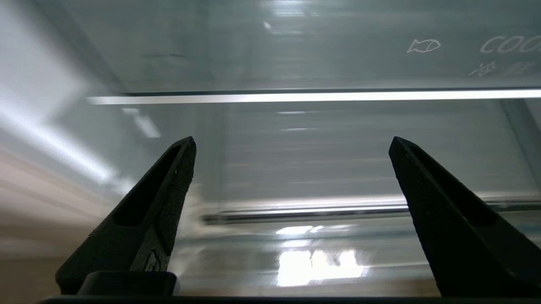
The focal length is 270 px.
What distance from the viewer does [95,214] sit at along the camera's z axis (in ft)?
1.412
